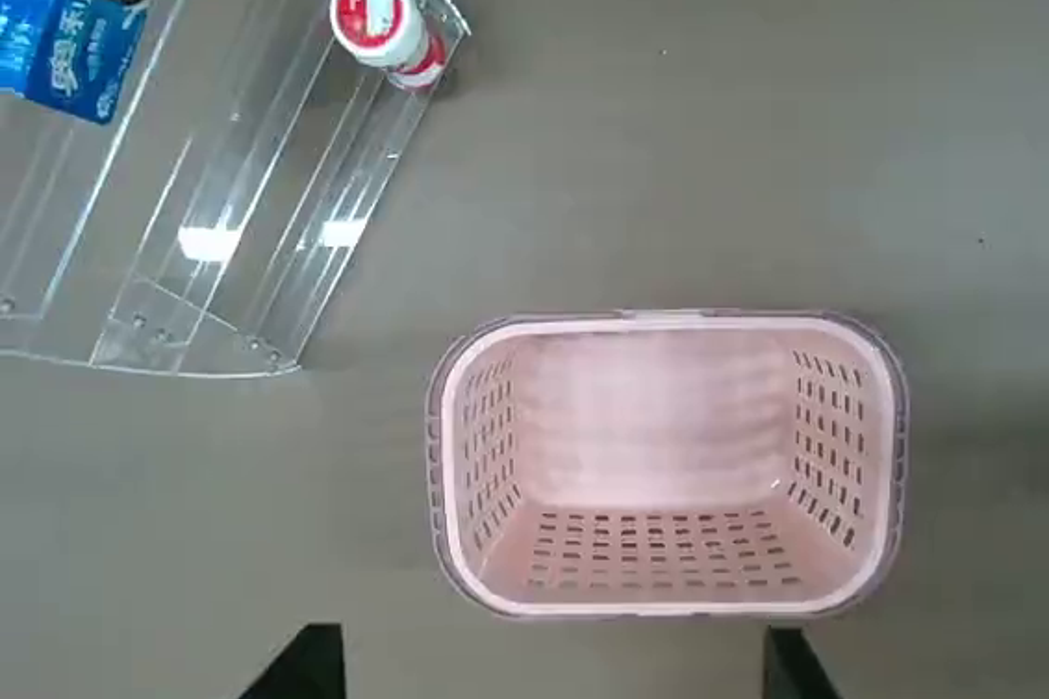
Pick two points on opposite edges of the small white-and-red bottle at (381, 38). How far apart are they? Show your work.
Real size ≈ 5.2 cm
Edges: (359, 61), (415, 4)
Size in pixels = sqrt((415 - 359)^2 + (61 - 4)^2) = 80 px
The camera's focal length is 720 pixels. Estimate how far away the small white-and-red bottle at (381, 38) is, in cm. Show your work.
Depth = focal length * real size / size in pixels = 720 * 5.2 / 80 = 46.8 cm
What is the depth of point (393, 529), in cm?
64.9
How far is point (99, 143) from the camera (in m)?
0.440
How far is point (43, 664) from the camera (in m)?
0.678
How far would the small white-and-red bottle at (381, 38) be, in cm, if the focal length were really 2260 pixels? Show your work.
Depth = focal length * real size / size in pixels = 2260 * 5.2 / 80 = 146.9 cm
